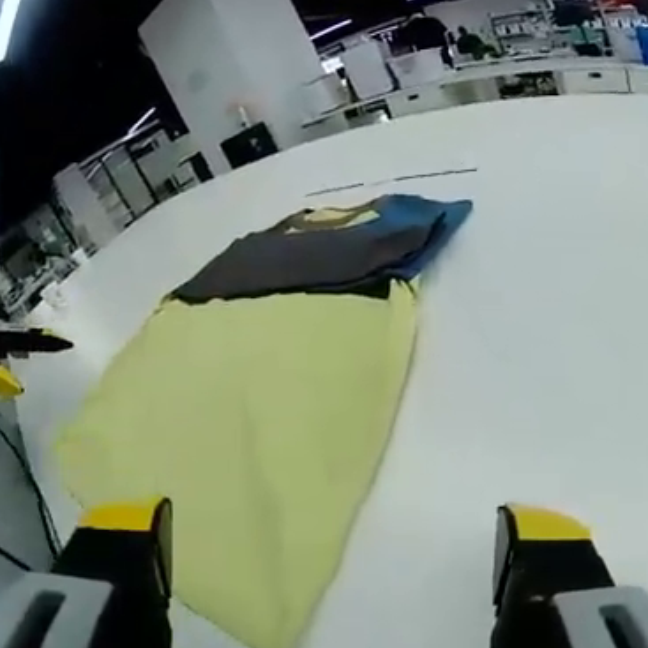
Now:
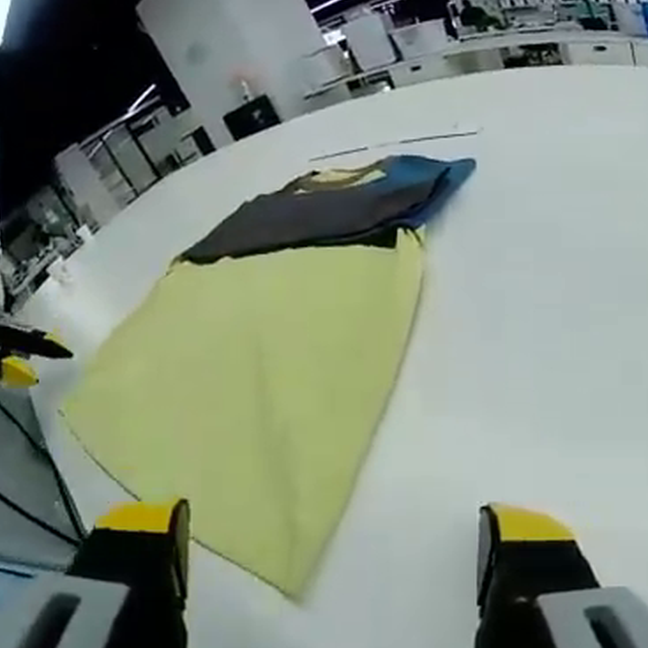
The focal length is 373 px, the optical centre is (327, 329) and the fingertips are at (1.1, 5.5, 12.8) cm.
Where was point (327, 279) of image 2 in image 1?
[317, 331]
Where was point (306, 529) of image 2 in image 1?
[293, 597]
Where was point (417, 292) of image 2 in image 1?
[410, 349]
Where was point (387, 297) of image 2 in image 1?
[378, 354]
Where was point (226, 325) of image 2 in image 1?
[214, 374]
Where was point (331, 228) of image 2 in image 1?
[322, 274]
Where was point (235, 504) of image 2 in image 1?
[223, 560]
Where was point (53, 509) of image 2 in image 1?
[35, 547]
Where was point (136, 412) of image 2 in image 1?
[124, 458]
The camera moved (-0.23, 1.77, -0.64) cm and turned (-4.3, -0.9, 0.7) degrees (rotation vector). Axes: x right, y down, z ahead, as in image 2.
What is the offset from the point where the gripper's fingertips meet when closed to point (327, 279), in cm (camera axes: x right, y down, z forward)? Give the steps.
Match in image 1: (317, 331)
Lens distortion: small
Without the rotation = (317, 331) rotated by (4.3, 0.9, -0.7) degrees = (323, 303)
Shift in y = 303 - 279 = 24 px
Pixels from centre = 303 - 329 = -26 px
Depth = (focal length * move down - pixels from centre * move ahead) / shift = (373 * 1.77 - (-26) * (-0.64)) / 24 = (660.21 - 16.64) / 24 = 643.57 / 24 = 26.8 cm
Right of the camera = (x - centre x) * depth / focal length = (327 - 327) * 26.8 / 373 = 0.0 cm
Down from the camera = (y - centre y) * depth / focal length = (279 - 329) * 26.8 / 373 = -3.6 cm
From the fingertips = (right, down, depth) - fingertips = (0.0, -3.6, 26.8) - (1.1, 5.5, 12.8) = (-1.1, -9.1, 14.0) cm
Is that point where the fingertips would close? no
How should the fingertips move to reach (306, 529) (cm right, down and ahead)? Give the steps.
Match in image 1: (293, 597)
Lens distortion: too large to triangulate
Depth by eye: about 14.0 cm
Right of the camera: about -0.9 cm
Down from the camera: about 8.3 cm
From the fingertips = (right, down, depth) - fingertips = (-0.9, 8.3, 14.0) - (1.1, 5.5, 12.8) = (-2.0, 2.8, 1.2) cm
Is that point where the fingertips would close? no
